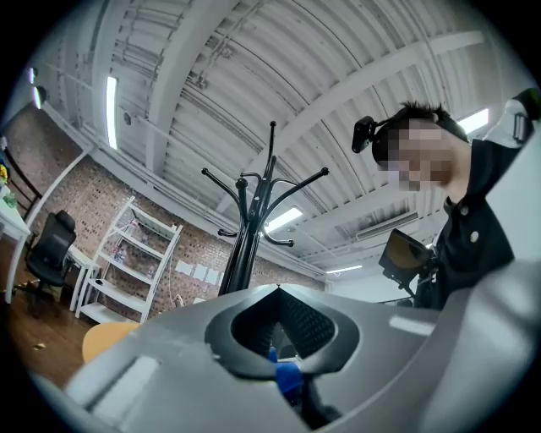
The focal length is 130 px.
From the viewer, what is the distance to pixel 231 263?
257mm

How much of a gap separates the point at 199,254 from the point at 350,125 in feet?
11.21

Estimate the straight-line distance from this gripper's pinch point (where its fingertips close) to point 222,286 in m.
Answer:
0.18

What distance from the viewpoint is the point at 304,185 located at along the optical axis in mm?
330

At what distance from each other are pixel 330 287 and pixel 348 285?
75.1 cm

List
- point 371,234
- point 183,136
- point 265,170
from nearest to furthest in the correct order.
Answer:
1. point 265,170
2. point 183,136
3. point 371,234

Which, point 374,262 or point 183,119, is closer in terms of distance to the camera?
point 183,119

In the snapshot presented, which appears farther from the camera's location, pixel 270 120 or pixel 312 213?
pixel 312 213

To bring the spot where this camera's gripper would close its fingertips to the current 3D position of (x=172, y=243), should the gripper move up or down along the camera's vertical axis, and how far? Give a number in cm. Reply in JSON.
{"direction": "down", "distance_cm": 28.9}

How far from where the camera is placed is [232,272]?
245mm

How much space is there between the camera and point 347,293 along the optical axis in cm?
404.2

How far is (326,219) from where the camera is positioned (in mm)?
2516

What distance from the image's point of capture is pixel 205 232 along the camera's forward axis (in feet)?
8.86

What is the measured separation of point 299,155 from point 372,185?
1.36 metres

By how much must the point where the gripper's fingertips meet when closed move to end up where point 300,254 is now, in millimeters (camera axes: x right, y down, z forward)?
(849, 1103, 4257)

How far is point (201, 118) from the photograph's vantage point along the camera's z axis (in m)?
1.38

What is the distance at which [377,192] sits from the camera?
1854 millimetres

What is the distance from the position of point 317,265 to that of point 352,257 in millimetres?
1372

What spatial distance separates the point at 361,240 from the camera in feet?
8.62

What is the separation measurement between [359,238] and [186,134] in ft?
12.85

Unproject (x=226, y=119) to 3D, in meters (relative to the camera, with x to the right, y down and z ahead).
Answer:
(-0.682, -1.389, 1.402)

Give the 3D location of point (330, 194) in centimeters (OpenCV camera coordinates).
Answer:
(99.9, -48.3, 219.7)

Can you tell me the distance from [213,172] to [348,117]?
228.8 cm

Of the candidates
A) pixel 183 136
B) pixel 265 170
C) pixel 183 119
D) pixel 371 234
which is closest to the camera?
pixel 265 170

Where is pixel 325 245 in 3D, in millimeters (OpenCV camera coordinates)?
(1505, 739, 3684)

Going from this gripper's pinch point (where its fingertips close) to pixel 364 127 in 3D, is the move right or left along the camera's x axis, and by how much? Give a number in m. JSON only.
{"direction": "right", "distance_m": 0.229}

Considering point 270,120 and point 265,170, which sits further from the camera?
point 270,120
